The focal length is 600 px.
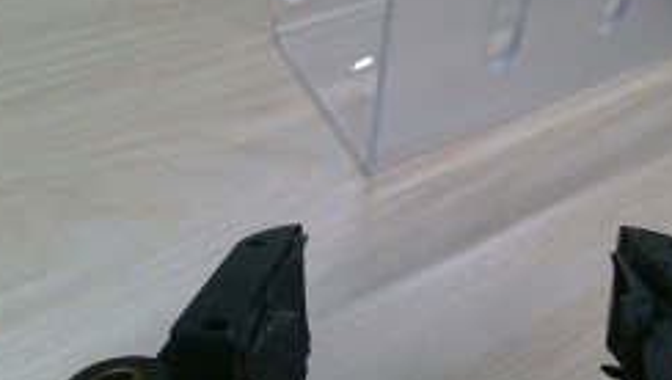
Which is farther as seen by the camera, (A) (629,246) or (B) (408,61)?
(B) (408,61)

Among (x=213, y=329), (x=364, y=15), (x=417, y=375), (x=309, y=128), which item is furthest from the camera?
(x=364, y=15)

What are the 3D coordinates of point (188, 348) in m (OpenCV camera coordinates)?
(-0.017, 0.018, 0.070)

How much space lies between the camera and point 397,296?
0.152m

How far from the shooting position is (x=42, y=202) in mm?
168

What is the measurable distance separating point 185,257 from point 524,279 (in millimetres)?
89

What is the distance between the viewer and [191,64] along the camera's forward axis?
0.655 ft

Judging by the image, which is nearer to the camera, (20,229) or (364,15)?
(20,229)

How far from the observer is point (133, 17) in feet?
0.695

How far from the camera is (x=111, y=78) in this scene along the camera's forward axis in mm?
195

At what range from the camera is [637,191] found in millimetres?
172

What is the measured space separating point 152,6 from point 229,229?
0.094 m

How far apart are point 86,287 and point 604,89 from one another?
0.557 feet

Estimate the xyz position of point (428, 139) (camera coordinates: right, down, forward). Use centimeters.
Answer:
(2.8, -1.5, 17.7)

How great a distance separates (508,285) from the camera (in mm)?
154

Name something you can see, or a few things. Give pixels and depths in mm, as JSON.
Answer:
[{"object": "rack", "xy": [433, 37], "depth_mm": 144}]

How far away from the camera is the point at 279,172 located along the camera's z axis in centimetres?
17.6

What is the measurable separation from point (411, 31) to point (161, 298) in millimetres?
88
